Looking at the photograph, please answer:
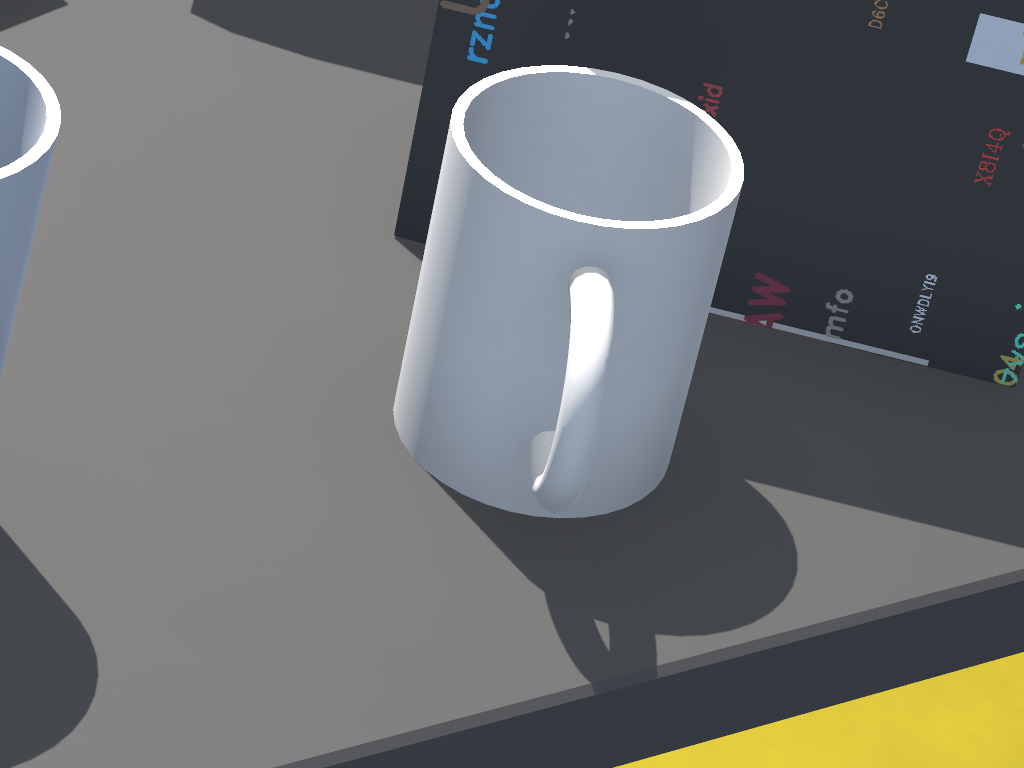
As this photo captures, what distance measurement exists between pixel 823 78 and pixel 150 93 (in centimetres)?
19.8

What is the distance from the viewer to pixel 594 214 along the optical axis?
2.672ft

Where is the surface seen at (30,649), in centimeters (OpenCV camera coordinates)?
(-10.5, 5.8, 71.5)

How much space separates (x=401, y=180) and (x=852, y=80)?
13.8 cm

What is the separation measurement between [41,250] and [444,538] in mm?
142

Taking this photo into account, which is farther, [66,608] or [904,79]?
[904,79]

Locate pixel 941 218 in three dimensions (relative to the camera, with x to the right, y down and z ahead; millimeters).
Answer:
(111, -43, 843)

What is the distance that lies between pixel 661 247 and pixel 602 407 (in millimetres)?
43

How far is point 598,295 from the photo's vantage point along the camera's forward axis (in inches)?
28.83

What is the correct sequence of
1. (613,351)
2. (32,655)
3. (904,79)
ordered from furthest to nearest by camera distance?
(904,79), (613,351), (32,655)

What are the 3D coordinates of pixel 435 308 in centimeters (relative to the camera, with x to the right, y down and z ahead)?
(-1.8, -1.8, 77.4)

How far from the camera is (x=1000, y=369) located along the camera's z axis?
2.839 feet

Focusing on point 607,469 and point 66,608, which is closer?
point 66,608

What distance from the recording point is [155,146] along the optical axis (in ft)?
2.914

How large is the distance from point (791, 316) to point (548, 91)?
4.40 inches

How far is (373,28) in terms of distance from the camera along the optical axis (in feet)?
3.154

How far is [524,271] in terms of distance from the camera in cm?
74.9

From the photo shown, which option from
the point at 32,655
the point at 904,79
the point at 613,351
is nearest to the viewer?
the point at 32,655

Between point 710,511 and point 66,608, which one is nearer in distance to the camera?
point 66,608

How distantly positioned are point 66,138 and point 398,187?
91mm

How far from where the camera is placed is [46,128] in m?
0.687

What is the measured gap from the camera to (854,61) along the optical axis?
822 millimetres

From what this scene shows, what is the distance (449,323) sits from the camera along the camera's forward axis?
770 mm
